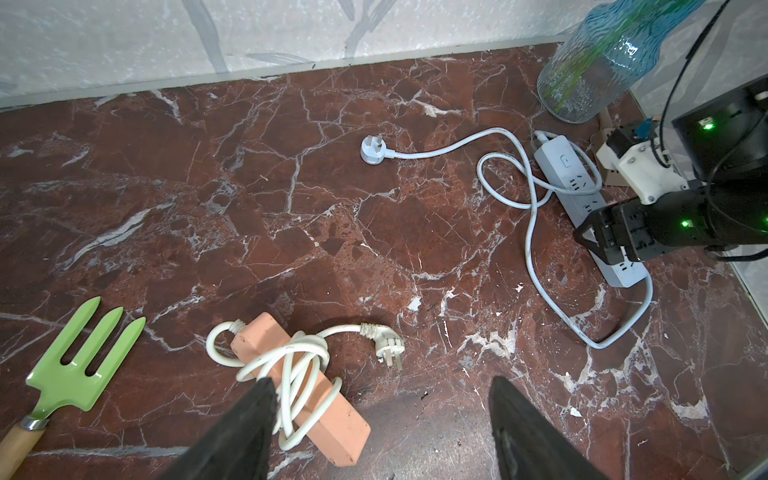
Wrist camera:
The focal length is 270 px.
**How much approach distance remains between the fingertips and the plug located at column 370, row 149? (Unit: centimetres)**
33.4 centimetres

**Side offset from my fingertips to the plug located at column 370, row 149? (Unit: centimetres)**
left 1.7 centimetres

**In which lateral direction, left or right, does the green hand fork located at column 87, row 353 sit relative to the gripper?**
left

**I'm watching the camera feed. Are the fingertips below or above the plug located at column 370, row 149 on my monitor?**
below

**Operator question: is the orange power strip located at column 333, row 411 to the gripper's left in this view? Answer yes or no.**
yes

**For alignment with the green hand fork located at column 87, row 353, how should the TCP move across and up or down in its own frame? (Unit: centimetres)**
left 30.6 centimetres, down 13.7 centimetres

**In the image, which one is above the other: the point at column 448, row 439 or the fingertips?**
the fingertips

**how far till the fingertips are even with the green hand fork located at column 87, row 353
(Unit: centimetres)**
13.6 centimetres

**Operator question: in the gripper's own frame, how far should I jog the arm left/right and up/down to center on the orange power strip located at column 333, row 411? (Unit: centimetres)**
left 4.7 centimetres, down 16.5 centimetres

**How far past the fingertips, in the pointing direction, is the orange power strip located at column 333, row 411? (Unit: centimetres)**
9.7 centimetres

